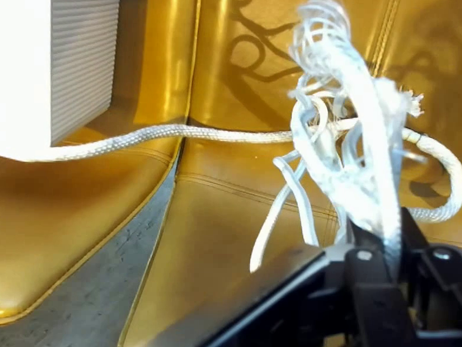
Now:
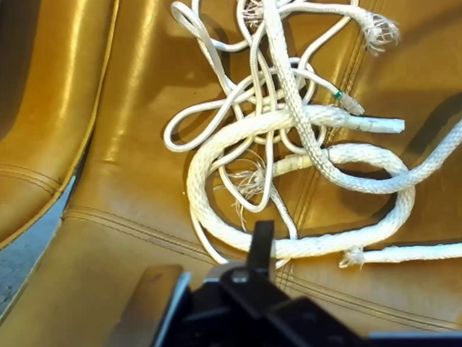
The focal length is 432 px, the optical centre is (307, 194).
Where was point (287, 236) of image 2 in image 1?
hidden
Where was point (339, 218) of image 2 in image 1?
hidden
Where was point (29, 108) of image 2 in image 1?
[144, 104]
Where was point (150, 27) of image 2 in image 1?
[223, 37]
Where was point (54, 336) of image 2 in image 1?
[189, 258]
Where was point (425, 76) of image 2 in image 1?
[437, 54]
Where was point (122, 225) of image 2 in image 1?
[215, 184]
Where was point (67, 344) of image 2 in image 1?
[198, 263]
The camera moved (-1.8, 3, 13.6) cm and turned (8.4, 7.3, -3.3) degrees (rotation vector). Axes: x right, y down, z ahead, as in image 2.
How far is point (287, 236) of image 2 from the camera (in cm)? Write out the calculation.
In image 1: hidden, so can't triangulate
Estimated depth ~ 43.6 cm
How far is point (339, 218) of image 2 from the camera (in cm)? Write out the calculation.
In image 1: hidden, so can't triangulate
Estimated depth ~ 43.6 cm
